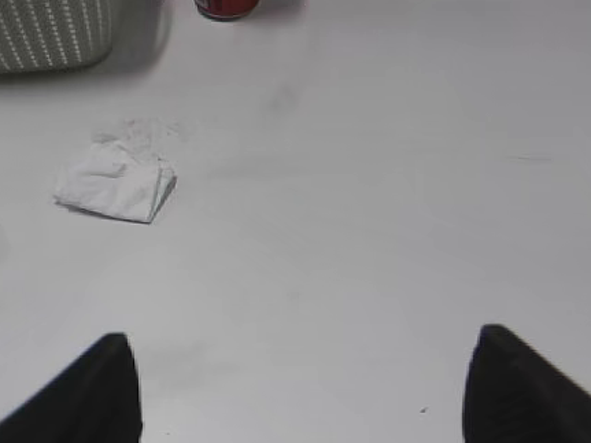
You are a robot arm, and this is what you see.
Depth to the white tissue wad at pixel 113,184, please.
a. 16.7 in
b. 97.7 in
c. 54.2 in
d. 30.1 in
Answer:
a.
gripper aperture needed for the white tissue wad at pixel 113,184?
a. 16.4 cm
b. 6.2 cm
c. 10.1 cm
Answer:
b.
